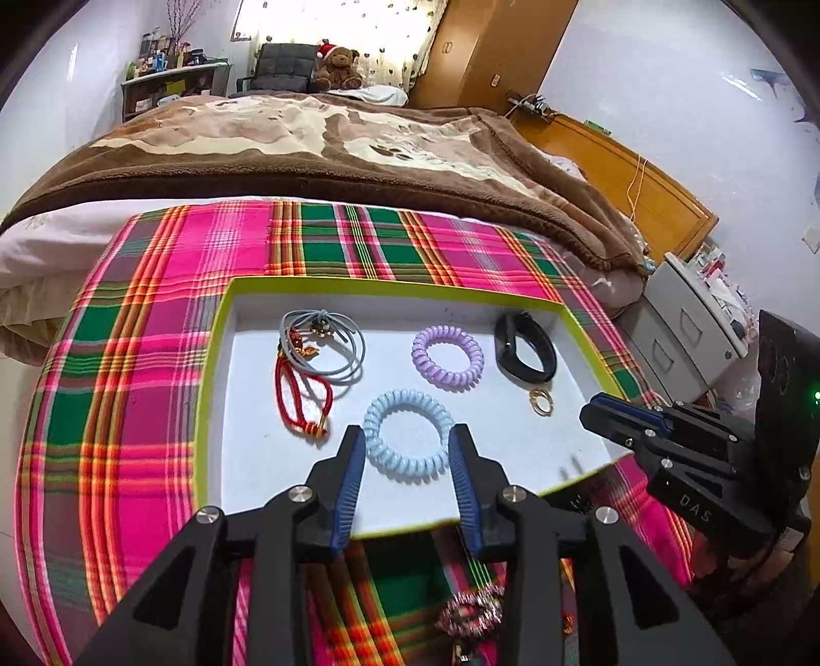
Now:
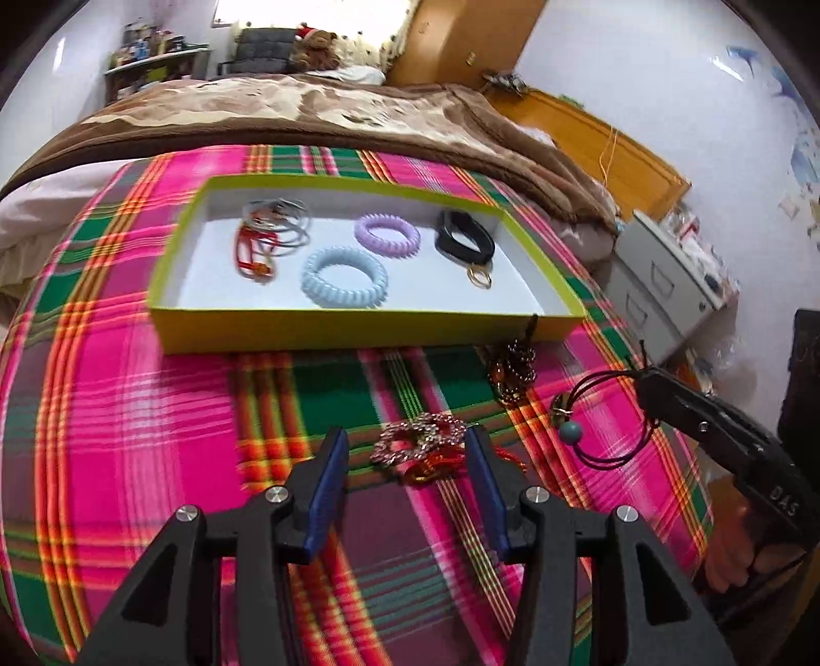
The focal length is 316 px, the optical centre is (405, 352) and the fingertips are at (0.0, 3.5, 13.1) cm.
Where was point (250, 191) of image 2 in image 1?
[285, 296]
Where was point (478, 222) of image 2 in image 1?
[539, 323]
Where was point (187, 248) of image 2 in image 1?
[221, 387]
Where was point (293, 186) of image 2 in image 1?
[338, 292]
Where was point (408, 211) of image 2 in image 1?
[466, 315]
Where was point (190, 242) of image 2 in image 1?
[223, 376]
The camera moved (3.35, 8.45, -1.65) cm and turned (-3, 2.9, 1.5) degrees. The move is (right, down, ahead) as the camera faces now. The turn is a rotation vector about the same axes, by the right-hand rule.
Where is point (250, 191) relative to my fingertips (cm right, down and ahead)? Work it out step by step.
Match in image 1: (285, 296)
Lens distortion: too large to triangulate
Estimated depth ~ 20.6 cm
Right of the camera ~ -12.3 cm
Down from the camera ~ -12.9 cm
From the fingertips = (right, down, depth) - fingertips = (-12.3, -12.9, 20.6) - (0.0, 3.5, 13.1) = (-12.3, -16.4, 7.5) cm
Between the fingers? no
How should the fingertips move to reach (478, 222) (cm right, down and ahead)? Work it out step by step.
Match in image 1: (539, 323)
Lens distortion: too large to triangulate
Estimated depth ~ 29.3 cm
Right of the camera ~ 7.5 cm
Down from the camera ~ -13.2 cm
From the fingertips = (right, down, depth) - fingertips = (7.5, -13.2, 29.3) - (0.0, 3.5, 13.1) = (7.5, -16.7, 16.2) cm
Between the fingers? no
